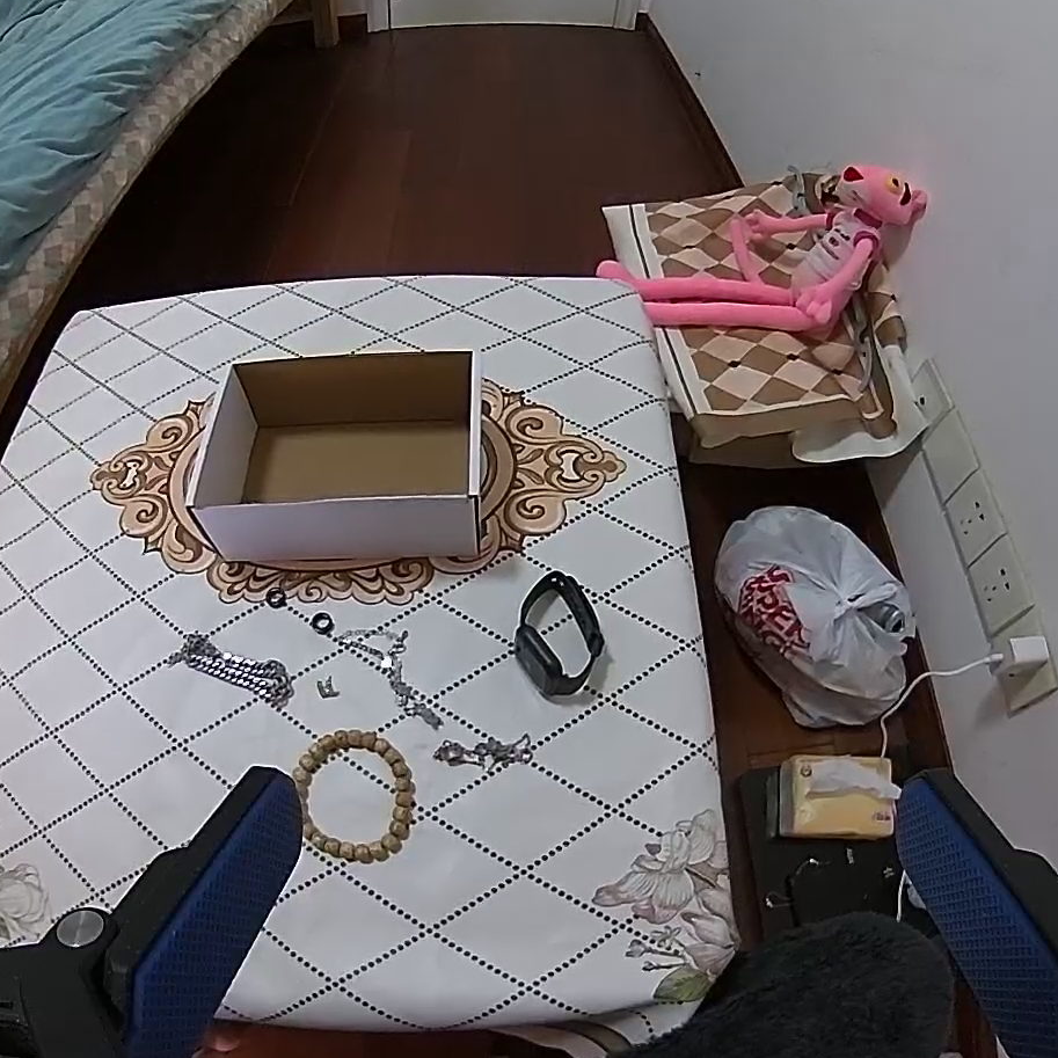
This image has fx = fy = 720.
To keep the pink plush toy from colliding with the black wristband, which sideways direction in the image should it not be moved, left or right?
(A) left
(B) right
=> (A) left
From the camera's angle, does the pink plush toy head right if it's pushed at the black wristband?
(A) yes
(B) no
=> (B) no
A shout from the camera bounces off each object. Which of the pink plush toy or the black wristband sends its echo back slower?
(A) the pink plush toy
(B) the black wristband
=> (A) the pink plush toy
